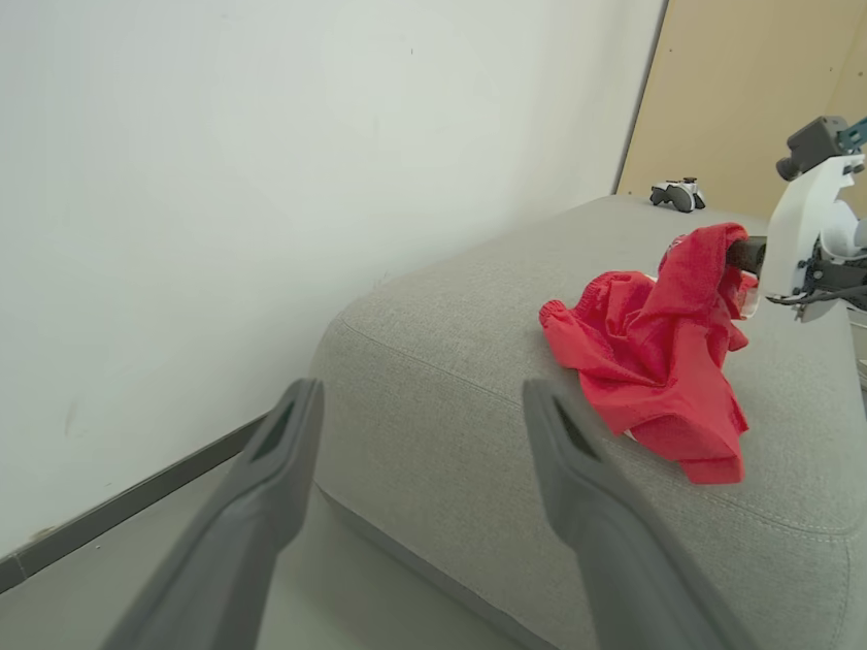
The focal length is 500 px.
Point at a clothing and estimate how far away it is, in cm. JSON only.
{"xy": [646, 336], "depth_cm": 40.0}
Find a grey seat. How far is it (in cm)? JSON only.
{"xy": [431, 349], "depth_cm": 50.1}
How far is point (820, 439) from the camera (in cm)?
39.9
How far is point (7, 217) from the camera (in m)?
0.46
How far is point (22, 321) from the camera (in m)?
0.51
